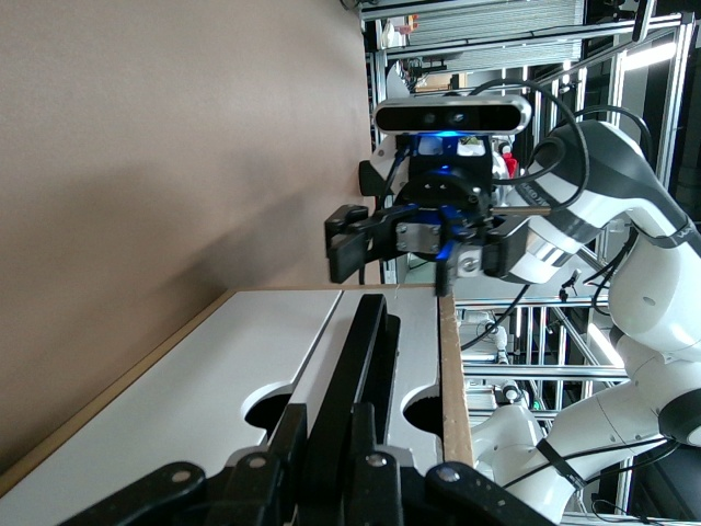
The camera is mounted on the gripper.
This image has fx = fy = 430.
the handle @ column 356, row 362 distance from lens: 20.3 cm
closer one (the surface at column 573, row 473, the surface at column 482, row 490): the surface at column 482, row 490
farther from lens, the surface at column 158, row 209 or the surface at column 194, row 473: the surface at column 158, row 209
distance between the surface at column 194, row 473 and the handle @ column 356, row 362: 10.2 cm
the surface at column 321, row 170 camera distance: 75.8 cm
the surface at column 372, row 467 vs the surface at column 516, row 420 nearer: the surface at column 372, row 467
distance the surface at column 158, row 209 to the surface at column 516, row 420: 78.1 cm
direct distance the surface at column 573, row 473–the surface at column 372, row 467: 68.3 cm
